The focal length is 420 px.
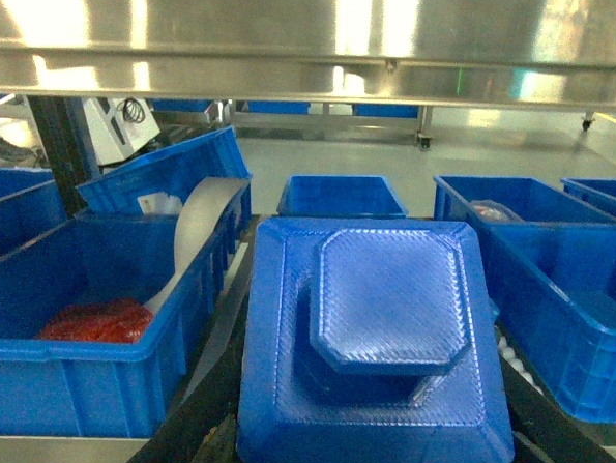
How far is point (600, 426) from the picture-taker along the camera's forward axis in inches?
24.15

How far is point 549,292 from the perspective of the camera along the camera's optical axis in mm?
666

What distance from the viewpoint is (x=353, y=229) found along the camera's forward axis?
6.8cm

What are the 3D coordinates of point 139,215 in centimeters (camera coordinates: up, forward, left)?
(3.5, 98.1, 38.8)

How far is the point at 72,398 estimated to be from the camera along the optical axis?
0.523m

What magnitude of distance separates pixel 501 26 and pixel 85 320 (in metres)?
0.804

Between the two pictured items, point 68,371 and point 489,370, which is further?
point 68,371

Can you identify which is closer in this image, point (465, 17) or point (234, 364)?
point (234, 364)

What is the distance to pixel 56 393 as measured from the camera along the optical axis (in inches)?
20.83

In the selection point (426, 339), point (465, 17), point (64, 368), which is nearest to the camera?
point (426, 339)

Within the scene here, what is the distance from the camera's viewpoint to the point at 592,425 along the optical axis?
0.610 metres

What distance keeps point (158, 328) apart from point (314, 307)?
1.740 feet

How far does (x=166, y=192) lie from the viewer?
1.000 meters

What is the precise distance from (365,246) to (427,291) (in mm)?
12

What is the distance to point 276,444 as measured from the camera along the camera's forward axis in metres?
0.061

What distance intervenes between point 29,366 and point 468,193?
4.197 ft

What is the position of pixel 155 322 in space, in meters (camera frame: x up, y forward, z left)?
(-0.120, 0.552, 0.199)

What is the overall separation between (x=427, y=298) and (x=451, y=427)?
0.063 feet

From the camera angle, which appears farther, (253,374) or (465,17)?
(465,17)

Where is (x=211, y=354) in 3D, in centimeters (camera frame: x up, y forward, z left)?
(-21.4, 72.3, 16.6)

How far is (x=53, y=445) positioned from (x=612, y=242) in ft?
3.732

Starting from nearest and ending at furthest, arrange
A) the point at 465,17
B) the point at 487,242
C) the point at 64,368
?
1. the point at 465,17
2. the point at 64,368
3. the point at 487,242

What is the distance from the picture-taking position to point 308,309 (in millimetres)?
67
